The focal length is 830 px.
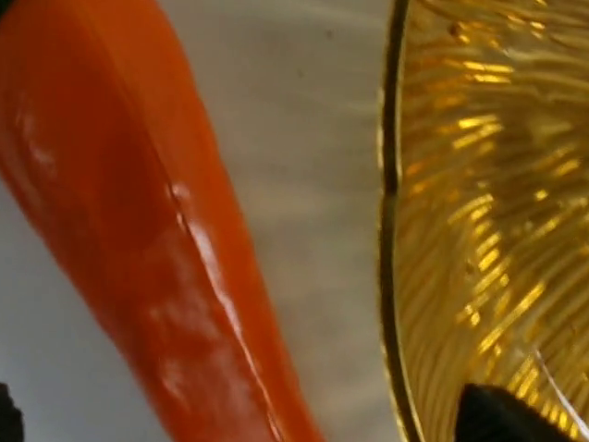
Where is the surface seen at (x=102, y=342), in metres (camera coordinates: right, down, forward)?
(-0.043, 0.028, 0.185)

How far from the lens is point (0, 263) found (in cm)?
17.8

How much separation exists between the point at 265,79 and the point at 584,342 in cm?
10.2

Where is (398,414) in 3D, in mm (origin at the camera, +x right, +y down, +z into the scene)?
(25, 47, 205)

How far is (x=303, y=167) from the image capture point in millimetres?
197

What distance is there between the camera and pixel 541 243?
0.210m

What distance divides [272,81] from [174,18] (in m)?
0.026

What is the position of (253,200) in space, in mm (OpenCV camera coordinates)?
(-9, -5, 194)

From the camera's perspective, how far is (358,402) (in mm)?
204

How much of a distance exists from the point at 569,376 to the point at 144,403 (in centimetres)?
10.4

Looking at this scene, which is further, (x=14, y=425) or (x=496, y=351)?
(x=496, y=351)

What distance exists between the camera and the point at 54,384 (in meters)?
0.182

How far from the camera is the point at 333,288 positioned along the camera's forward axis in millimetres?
201

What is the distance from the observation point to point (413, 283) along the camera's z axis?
20.3 centimetres

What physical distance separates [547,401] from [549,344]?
14 mm

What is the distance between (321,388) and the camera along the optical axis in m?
0.201

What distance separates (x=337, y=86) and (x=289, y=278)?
0.047 m

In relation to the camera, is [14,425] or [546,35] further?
[546,35]

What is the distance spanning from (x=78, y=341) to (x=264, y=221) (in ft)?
0.167

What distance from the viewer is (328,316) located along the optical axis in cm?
20.1
